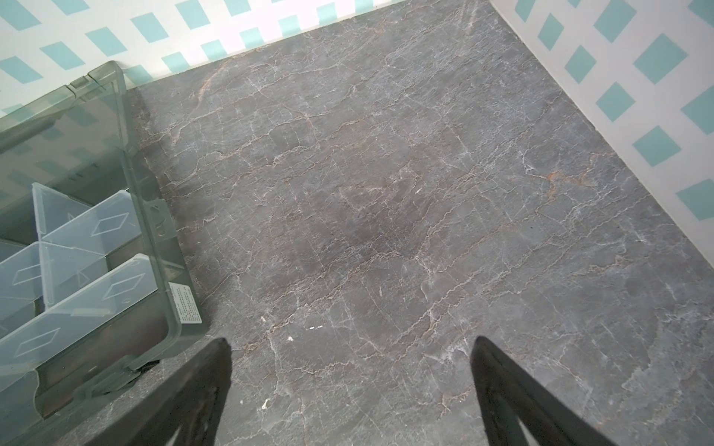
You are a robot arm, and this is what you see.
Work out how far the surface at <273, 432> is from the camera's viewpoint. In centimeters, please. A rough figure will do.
19 centimeters.
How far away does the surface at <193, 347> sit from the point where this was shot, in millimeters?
220 millimeters.
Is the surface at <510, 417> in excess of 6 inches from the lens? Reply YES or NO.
NO.
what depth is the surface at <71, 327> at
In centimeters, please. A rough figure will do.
21 centimeters.
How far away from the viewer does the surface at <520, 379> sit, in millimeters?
71 millimeters.
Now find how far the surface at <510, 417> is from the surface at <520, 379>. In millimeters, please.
19 millimeters.
